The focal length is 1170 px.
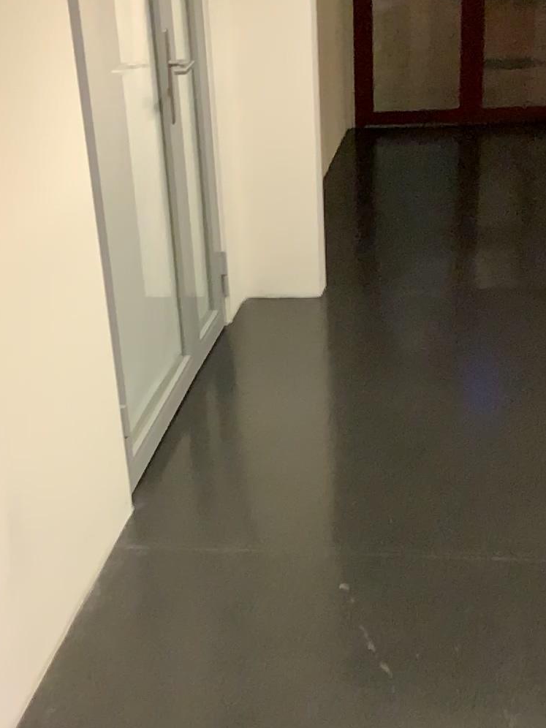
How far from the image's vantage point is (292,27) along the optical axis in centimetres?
442

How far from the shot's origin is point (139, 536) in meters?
3.04

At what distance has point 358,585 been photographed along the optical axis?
2.78m

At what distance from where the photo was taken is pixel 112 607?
274cm

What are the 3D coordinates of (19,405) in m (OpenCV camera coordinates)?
(-0.53, 0.09, 2.44)

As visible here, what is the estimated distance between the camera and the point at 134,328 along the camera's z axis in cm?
345

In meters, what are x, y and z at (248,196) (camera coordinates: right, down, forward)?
(-0.09, -0.65, 4.58)

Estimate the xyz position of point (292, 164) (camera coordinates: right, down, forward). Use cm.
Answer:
(8, -78, 462)

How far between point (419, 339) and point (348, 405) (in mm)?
619

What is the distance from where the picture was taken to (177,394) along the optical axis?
388cm

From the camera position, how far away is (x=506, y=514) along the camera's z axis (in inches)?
121

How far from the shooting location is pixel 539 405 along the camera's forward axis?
3683 millimetres

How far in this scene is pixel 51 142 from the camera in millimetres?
2601
